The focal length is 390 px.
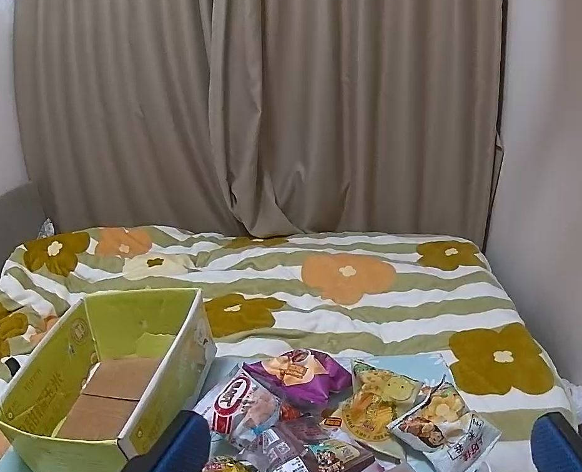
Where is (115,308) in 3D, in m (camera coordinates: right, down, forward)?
(-0.310, 0.110, 0.614)

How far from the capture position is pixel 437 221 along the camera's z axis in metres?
1.567

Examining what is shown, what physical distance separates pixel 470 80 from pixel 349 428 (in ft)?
4.509

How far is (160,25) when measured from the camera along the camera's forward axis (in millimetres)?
1363

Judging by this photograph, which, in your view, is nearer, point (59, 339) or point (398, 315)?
point (59, 339)

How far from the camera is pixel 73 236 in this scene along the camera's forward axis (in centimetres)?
140.3

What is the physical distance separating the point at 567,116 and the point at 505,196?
499 mm

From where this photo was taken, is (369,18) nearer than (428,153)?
Yes

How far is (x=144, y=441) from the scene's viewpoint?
35.1 centimetres

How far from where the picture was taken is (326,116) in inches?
56.23

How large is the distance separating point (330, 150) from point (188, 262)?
26.77 inches

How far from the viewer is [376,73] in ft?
4.536

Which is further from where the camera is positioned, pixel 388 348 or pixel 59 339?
pixel 388 348

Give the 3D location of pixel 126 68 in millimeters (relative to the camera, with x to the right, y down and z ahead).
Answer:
(-726, -736, 1431)

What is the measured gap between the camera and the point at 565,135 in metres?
0.851

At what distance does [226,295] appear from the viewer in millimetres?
1132

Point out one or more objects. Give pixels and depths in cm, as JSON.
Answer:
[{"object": "bed", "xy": [336, 281], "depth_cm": 114.1}, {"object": "purple packet", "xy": [305, 375], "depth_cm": 46.4}, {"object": "yellow-green packet", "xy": [379, 399], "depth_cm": 43.2}, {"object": "dark brown packet", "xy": [317, 462], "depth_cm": 30.8}, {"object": "red-and-white bag", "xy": [242, 406], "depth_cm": 42.2}]

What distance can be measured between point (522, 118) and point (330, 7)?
80.0 cm
